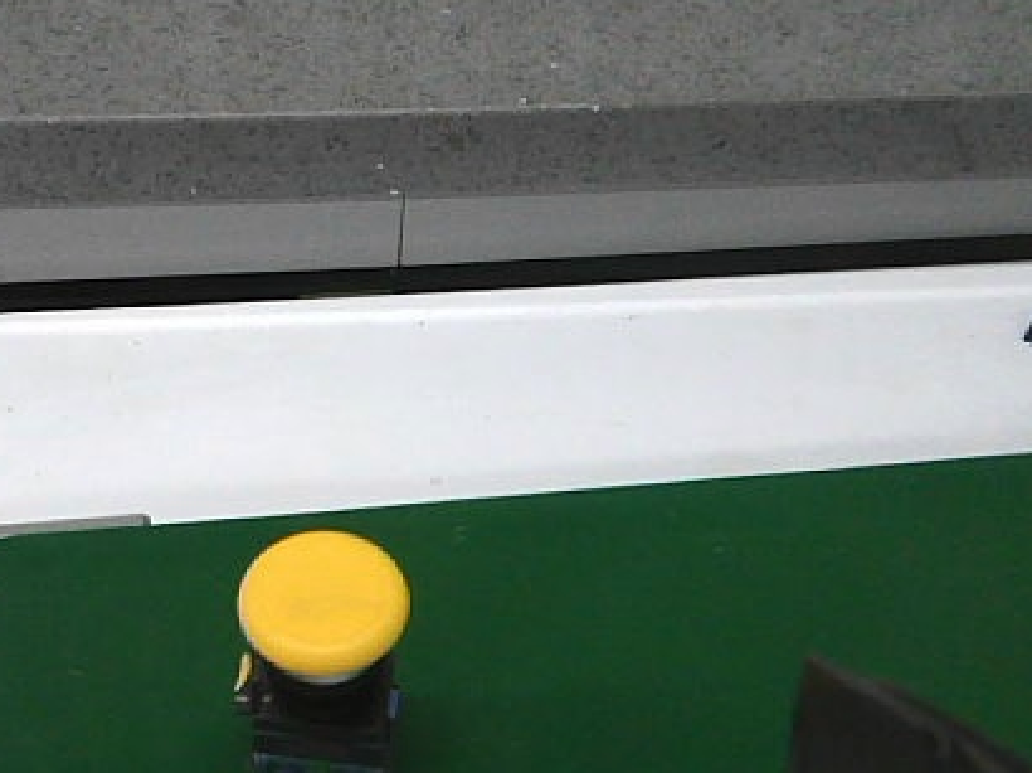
Edge to edge, the yellow button spans thirty-six millimetres.
From the lens, the green conveyor belt is about three hundred fifty-four millimetres away.
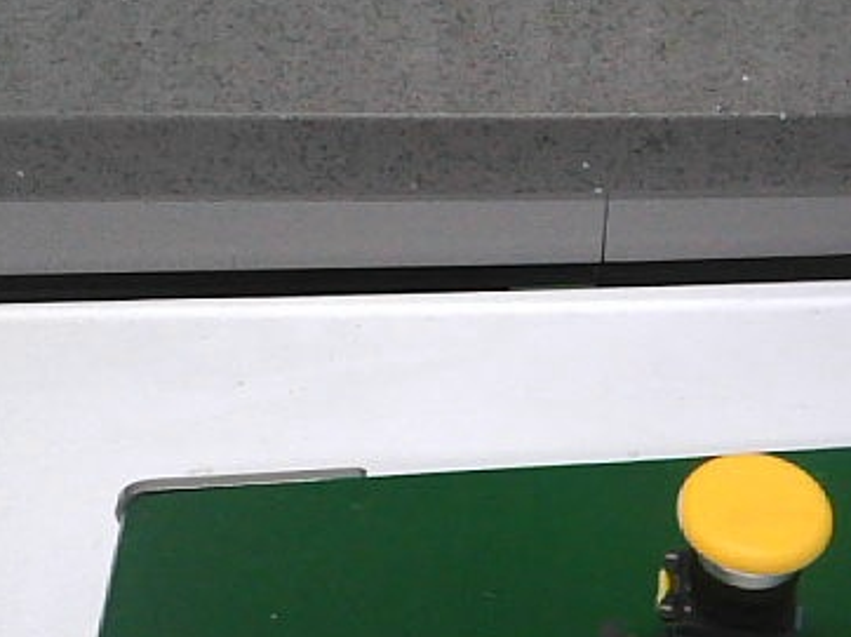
From the lens, the yellow button is about two hundred eighty-three millimetres away.
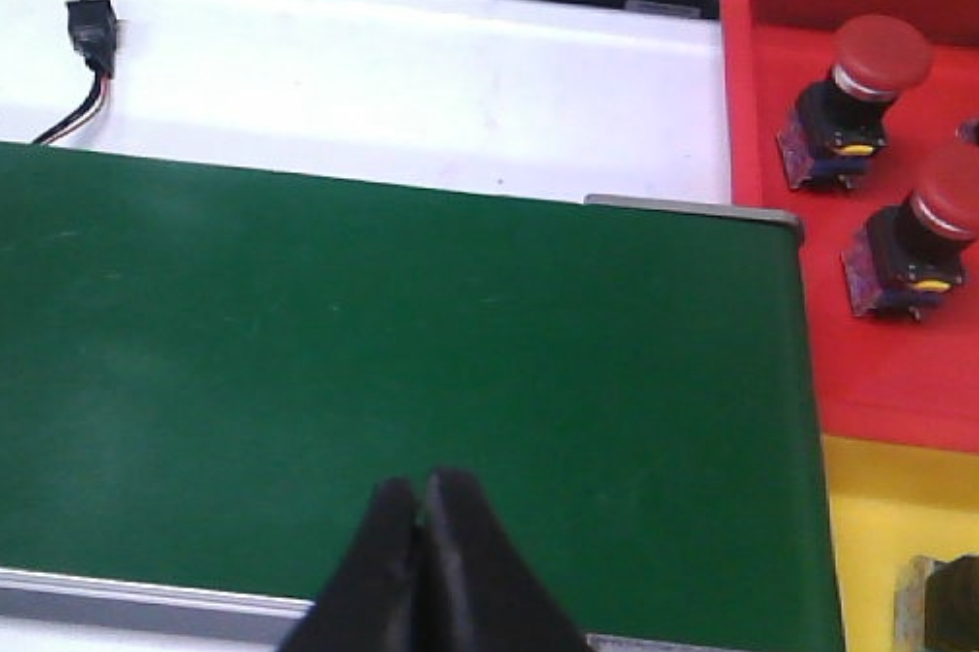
From the lens, the red button near 884,55 is about three hundred seventy-one millimetres away.
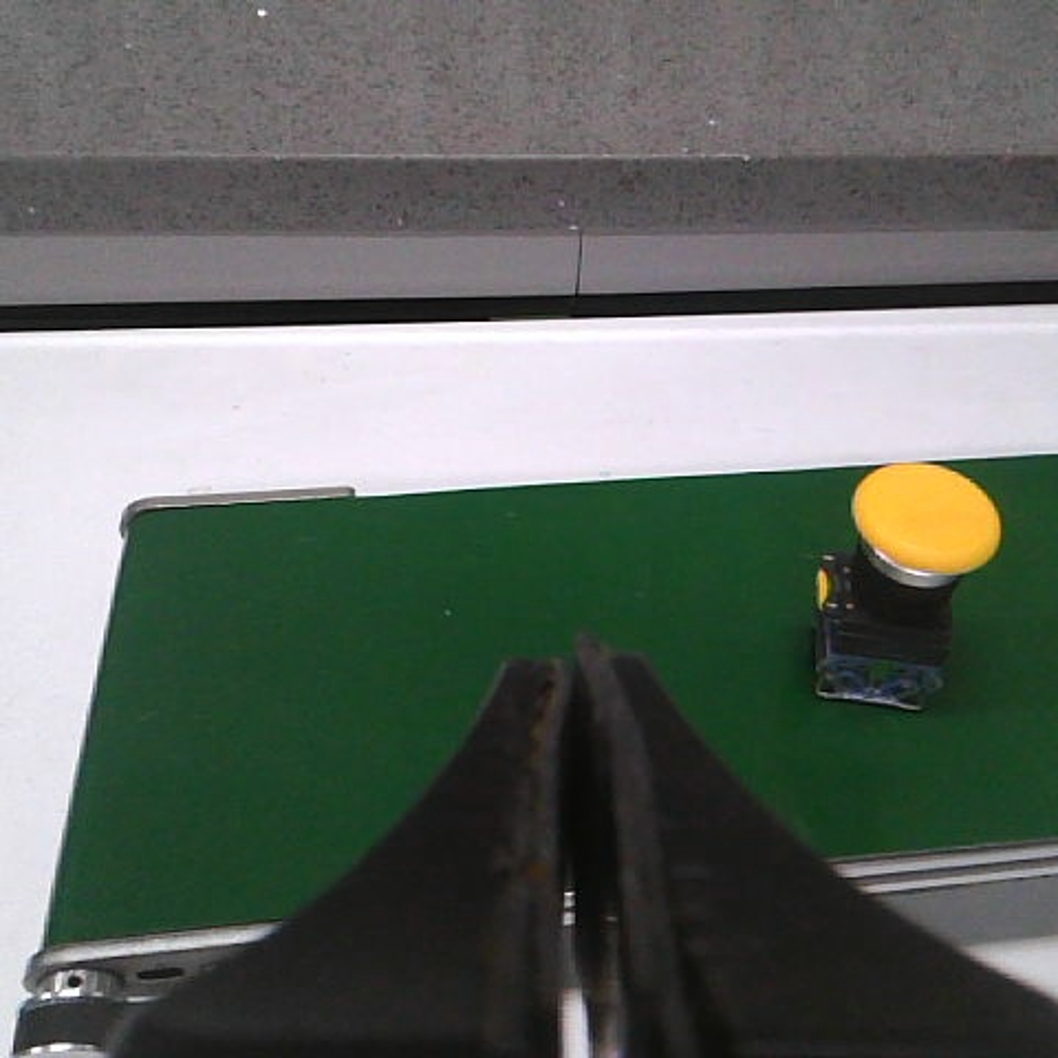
From the lens, the yellow button near 920,512 is about two hundred ninety-two millimetres away.
